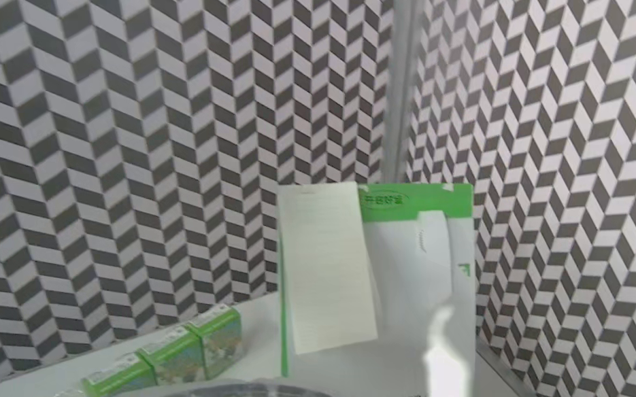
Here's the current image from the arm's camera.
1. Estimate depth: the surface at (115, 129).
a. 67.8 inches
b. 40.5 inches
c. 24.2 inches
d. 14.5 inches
c
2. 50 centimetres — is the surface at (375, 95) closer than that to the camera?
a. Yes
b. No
b
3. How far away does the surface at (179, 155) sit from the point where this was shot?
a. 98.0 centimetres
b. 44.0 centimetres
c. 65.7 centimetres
c
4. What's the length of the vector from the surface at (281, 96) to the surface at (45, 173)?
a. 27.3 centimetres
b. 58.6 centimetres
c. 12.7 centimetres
a
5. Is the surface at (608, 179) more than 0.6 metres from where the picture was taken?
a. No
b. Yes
a
